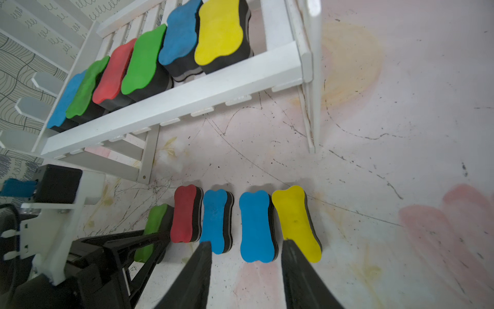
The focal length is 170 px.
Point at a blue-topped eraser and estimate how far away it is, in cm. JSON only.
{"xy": [218, 200], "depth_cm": 22.7}
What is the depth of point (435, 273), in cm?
14.7
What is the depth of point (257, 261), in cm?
20.1
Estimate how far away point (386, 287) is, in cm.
15.5
